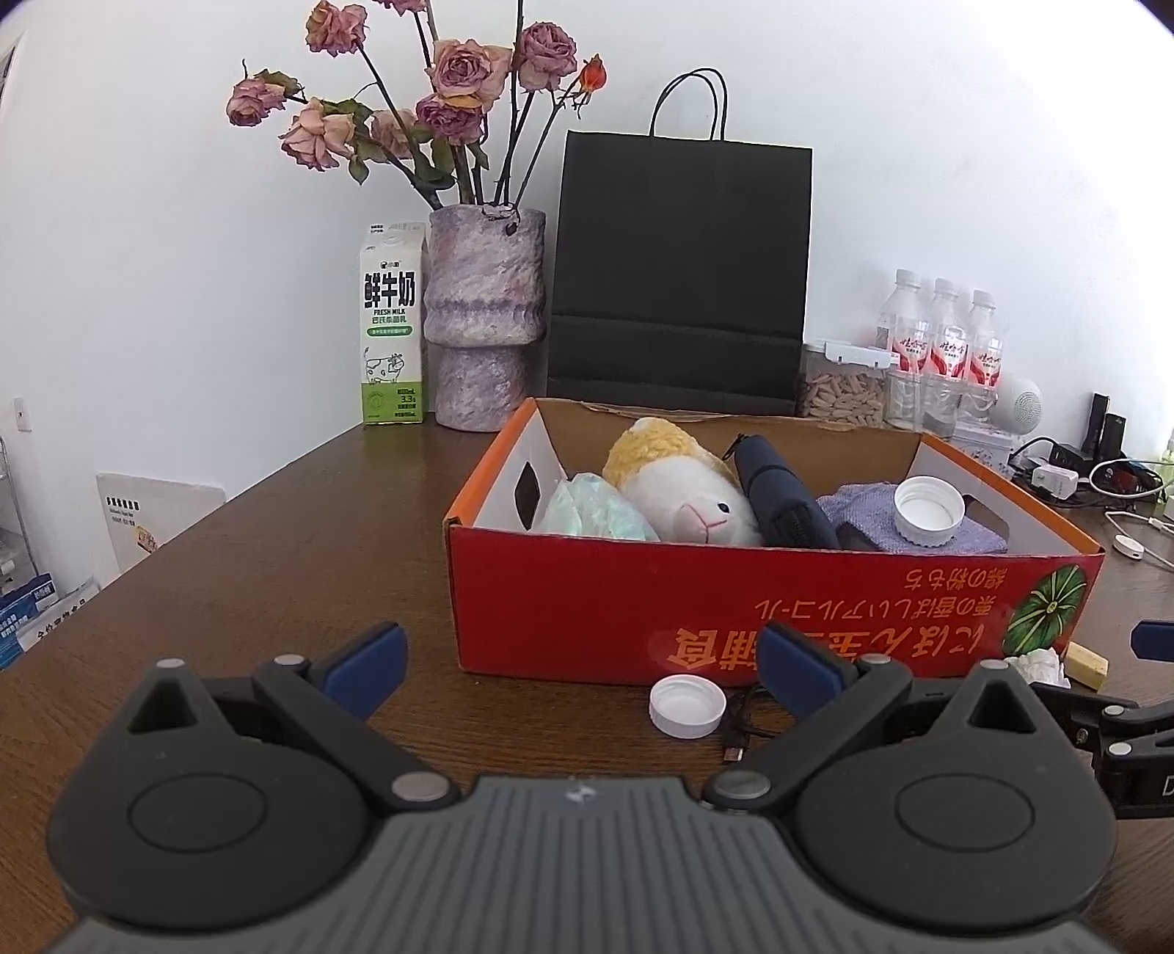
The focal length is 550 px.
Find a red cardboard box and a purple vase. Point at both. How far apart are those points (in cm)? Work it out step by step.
Red cardboard box: at (540, 607), depth ~ 20.4 cm
Purple vase: at (486, 293), depth ~ 51.6 cm
Gap across the image ~ 25.5 cm
Depth gap = 51.6 - 20.4 = 31.2 cm
Total distance = sqrt(gap across the image**2 + depth gap**2) = sqrt(25.5**2 + 31.2**2) = 40.3 cm
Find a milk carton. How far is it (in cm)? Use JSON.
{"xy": [393, 253], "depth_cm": 53.8}
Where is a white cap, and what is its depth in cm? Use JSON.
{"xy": [687, 707], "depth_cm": 19.6}
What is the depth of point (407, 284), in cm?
55.1
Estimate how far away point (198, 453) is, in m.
0.764
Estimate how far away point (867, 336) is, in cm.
59.7
